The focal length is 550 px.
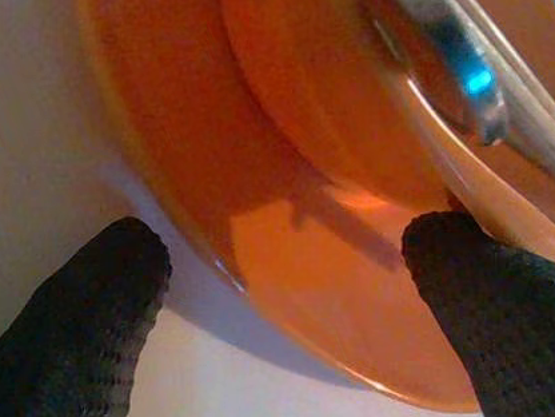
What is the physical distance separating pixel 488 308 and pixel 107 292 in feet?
0.183

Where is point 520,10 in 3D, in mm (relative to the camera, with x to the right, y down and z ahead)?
(97, -79, 219)

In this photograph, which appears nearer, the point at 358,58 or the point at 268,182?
the point at 358,58

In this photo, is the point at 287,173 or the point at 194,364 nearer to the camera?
the point at 194,364

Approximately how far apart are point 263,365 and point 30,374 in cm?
6.2

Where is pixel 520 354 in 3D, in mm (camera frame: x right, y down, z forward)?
(32, 19, 71)

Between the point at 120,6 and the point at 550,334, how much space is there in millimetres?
100

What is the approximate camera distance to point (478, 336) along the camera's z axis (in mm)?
83

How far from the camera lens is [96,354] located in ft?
0.229

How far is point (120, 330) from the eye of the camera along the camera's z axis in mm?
78

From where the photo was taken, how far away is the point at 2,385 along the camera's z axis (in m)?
0.059

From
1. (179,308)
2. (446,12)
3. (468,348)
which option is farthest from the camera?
(179,308)

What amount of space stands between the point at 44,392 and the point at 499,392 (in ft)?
0.196

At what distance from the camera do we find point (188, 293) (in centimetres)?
10.8

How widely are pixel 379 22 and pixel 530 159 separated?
36 mm

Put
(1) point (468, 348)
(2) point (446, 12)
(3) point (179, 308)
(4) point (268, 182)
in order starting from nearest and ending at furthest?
1. (2) point (446, 12)
2. (1) point (468, 348)
3. (3) point (179, 308)
4. (4) point (268, 182)

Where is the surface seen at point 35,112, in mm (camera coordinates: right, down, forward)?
(-47, -18, 102)

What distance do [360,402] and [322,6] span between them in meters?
0.097

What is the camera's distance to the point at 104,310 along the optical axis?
7.4 centimetres

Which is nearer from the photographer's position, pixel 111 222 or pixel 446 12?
pixel 446 12

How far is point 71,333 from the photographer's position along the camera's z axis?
67mm

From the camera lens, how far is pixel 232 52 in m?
0.130

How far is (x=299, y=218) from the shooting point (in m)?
0.132
